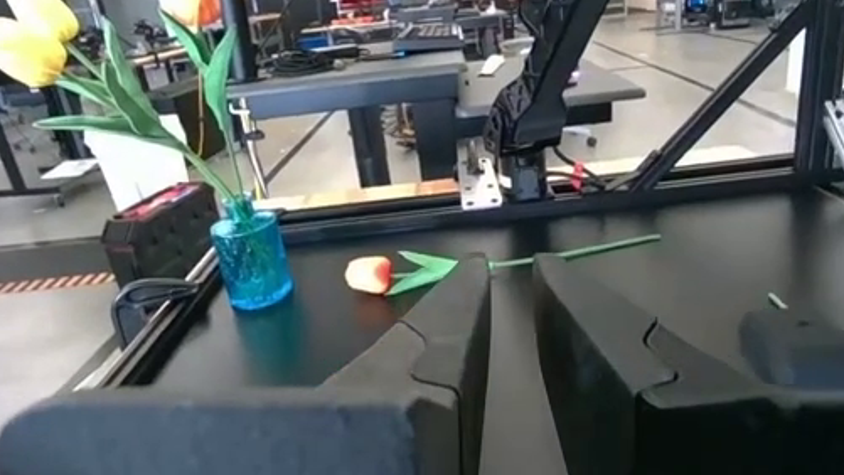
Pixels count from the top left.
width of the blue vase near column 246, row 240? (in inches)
2.4 in
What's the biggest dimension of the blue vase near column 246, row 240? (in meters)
0.109 m
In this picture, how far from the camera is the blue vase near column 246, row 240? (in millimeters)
516 mm
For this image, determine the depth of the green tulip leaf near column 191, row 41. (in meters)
0.416 m
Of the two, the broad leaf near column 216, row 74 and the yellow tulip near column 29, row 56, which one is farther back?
The broad leaf
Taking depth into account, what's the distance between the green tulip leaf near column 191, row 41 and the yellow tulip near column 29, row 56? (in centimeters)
10.1 cm
